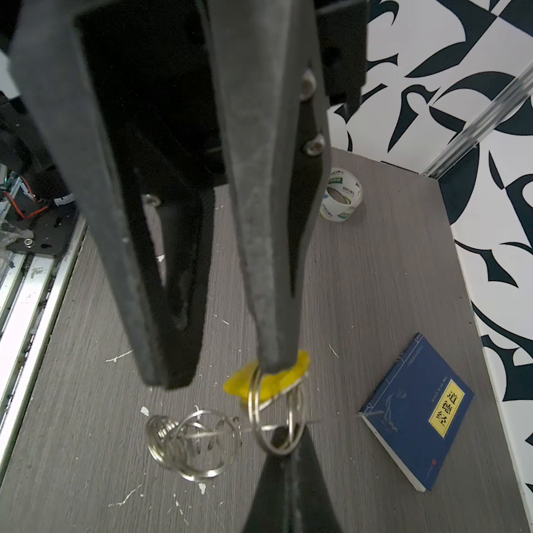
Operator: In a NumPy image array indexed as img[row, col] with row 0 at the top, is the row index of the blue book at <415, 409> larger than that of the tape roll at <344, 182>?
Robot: yes
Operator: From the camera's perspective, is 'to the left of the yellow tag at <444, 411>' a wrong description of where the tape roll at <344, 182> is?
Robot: no
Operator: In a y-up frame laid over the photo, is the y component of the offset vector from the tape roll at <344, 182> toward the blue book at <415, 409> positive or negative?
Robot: negative
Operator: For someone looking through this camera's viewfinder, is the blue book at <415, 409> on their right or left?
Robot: right
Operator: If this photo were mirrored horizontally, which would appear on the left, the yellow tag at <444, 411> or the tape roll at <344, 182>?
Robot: the yellow tag
